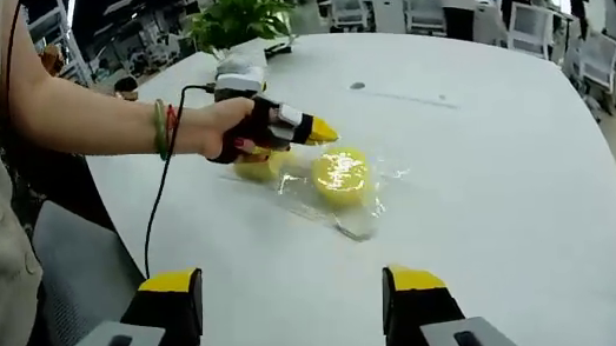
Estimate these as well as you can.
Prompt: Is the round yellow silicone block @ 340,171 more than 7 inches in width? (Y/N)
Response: N

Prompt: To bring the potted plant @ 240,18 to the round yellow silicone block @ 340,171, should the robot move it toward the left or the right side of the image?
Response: right

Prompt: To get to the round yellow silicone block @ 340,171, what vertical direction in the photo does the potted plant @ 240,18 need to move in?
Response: down

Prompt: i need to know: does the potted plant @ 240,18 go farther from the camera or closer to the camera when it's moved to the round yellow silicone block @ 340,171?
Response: closer

